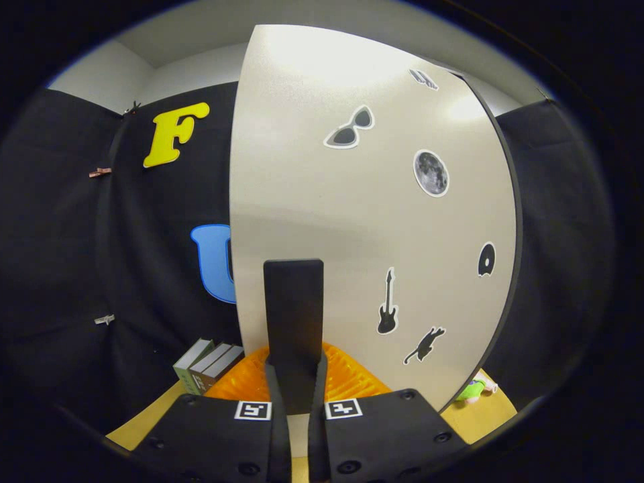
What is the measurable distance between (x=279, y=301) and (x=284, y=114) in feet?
0.502

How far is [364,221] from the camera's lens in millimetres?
163

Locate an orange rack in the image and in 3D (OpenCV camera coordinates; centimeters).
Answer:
[345, 380], at (1.5, 8.4, 9.5)

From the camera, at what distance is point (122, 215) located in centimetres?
59.6

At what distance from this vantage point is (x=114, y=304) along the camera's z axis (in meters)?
0.525

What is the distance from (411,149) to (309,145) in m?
0.091

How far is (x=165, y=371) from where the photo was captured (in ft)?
1.866

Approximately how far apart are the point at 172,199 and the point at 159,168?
163 millimetres

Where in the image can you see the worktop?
(490, 416)

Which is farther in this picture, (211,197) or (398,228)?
(211,197)

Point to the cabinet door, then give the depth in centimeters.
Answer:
(332, 221), 15.6 centimeters

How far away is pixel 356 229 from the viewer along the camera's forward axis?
0.162 metres

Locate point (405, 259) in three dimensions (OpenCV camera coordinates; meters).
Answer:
(0.070, 0.017, 0.174)

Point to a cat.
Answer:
(425,345)

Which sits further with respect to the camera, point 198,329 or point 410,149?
point 198,329

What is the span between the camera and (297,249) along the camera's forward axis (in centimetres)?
14.9

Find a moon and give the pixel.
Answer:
(431,174)

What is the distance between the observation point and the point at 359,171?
0.159 metres

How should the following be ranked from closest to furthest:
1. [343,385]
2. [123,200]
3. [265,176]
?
1. [343,385]
2. [265,176]
3. [123,200]

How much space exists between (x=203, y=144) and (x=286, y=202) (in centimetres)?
72.8

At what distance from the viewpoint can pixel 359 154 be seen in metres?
0.158

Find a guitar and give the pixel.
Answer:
(386, 310)

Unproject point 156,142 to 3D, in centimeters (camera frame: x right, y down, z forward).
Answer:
(-63.2, -46.5, 59.8)
